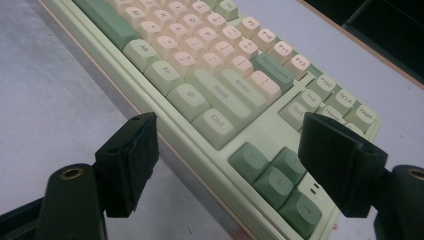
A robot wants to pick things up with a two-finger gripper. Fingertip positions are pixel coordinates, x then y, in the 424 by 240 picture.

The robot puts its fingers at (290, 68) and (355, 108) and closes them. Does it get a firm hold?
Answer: No

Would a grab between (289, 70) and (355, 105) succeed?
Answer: No

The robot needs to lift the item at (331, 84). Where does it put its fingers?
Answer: [[330, 117], [342, 84]]

